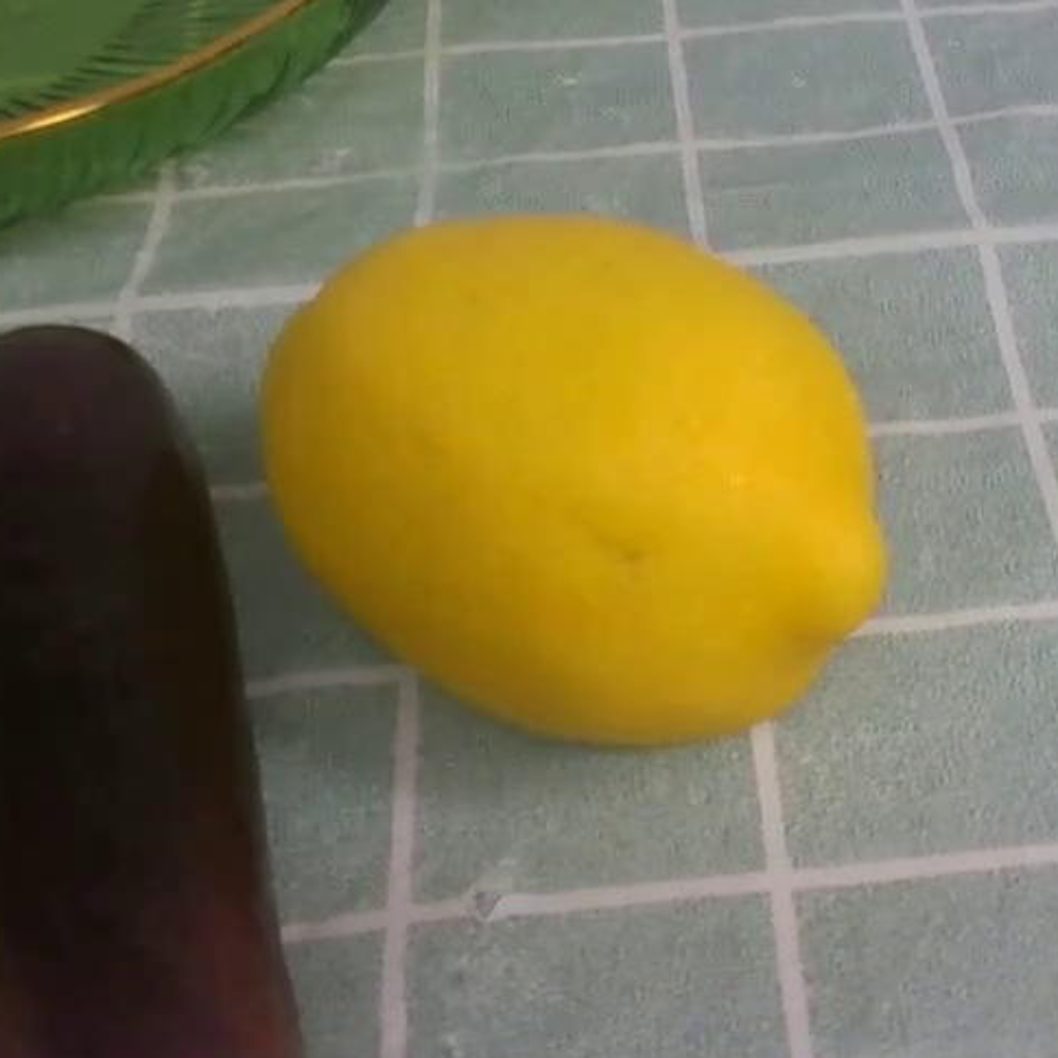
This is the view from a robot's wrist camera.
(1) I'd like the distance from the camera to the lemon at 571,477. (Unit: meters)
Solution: 0.232 meters
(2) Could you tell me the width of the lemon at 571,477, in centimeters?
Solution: 8.0 centimeters
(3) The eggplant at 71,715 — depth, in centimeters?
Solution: 21.6 centimeters
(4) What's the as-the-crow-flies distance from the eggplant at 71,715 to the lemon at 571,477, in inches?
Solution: 2.4 inches
